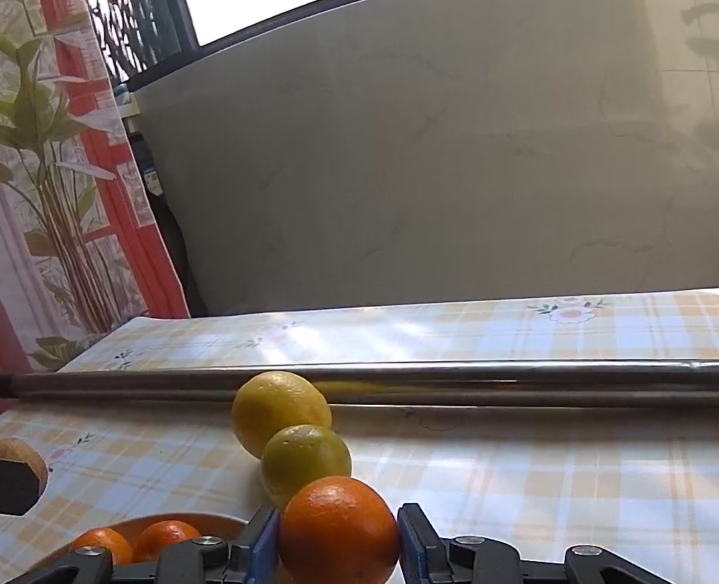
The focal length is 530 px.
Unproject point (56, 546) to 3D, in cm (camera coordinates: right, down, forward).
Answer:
(-19.7, 15.6, 27.5)

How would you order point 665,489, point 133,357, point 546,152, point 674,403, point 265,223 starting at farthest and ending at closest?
point 265,223, point 546,152, point 133,357, point 674,403, point 665,489

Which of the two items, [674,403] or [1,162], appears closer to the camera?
[674,403]

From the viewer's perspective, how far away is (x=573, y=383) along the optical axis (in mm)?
286

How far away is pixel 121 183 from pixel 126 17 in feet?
3.928

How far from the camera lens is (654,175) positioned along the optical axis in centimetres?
120.5

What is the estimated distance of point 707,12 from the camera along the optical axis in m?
0.986

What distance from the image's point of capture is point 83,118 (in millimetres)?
966

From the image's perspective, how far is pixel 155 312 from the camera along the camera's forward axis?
1.100 metres

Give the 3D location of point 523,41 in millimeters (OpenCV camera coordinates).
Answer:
(412, -653, 1216)

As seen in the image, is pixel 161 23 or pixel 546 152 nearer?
pixel 546 152

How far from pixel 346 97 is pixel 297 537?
1.469 meters

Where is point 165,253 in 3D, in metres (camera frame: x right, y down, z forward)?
(-0.425, -0.096, 1.138)

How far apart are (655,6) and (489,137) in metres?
0.587

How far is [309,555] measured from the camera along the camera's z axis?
11.6 centimetres

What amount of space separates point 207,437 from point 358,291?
4.309ft

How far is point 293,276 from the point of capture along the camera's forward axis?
1.741m

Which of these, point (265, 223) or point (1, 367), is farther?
point (265, 223)

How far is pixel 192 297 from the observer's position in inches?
72.48

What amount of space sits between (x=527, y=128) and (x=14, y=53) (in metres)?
1.189

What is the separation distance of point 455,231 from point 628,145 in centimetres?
54.0

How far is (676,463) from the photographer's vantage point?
228 millimetres

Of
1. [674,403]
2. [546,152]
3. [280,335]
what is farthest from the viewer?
[546,152]
